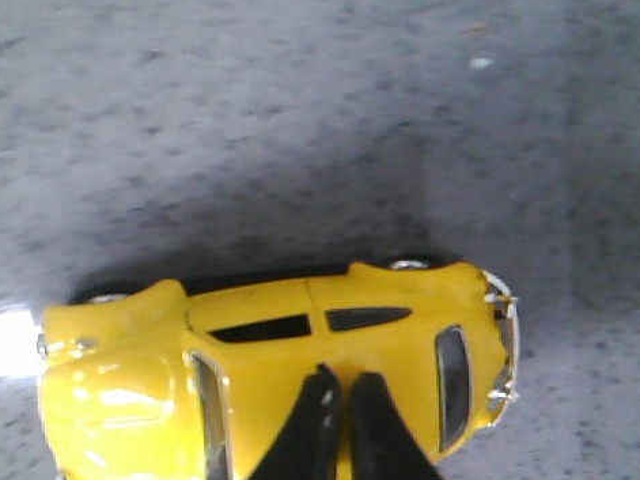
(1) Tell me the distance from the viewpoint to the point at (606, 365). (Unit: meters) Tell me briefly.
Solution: Roughly 0.180 m.
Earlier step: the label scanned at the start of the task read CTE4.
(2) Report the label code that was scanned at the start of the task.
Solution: The label code scanned at the start was CTE4.
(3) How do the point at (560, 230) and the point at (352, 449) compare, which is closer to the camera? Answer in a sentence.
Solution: The point at (352, 449) is nearer.
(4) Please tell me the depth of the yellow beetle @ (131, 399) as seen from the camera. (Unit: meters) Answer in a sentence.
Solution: It's about 0.126 m away.
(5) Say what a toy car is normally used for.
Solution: It is normally used for play or for display as a collectible.
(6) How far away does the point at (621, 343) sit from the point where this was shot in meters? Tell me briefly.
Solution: Depth: 0.179 m.
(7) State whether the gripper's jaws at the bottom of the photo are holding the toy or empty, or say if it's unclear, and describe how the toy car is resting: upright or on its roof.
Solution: Unclear if held; car is upright
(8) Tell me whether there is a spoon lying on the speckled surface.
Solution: No, there is no spoon on the surface.
